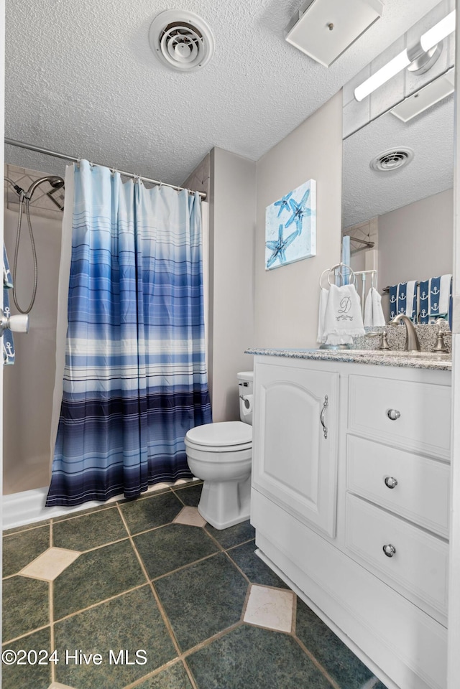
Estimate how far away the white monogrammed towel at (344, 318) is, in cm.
167.7
